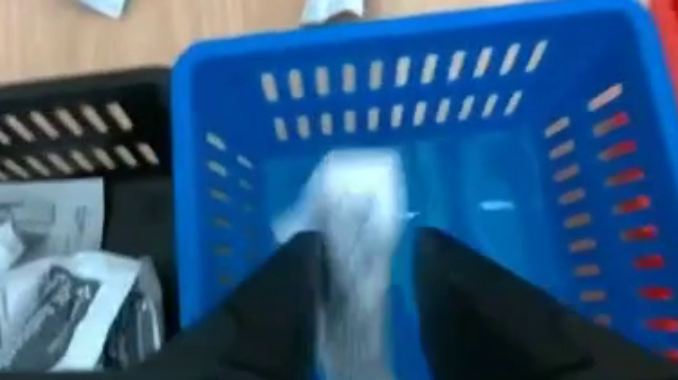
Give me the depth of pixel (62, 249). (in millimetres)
173
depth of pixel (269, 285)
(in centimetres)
7.9
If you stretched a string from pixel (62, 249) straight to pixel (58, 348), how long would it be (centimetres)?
3.9
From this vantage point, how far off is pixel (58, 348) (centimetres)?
14.4
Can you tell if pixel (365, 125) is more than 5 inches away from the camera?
yes
